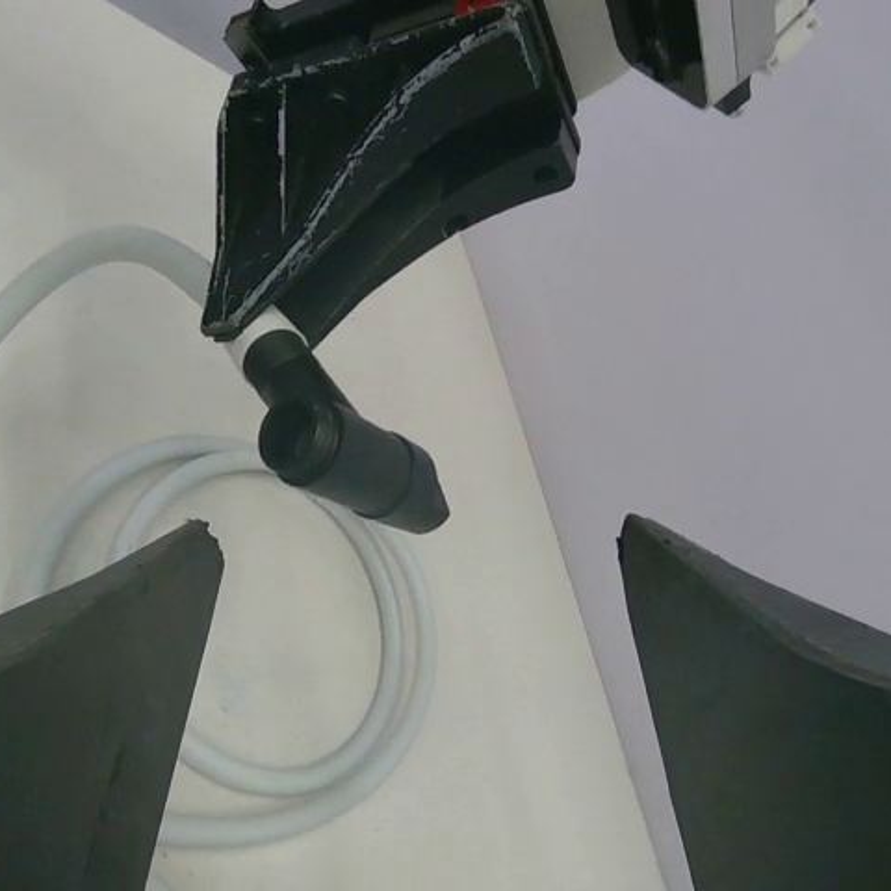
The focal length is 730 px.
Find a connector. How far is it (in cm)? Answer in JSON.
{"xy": [340, 455], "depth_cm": 18.1}
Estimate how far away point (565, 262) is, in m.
0.80
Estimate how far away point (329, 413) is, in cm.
18.0
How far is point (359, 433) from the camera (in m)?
0.19
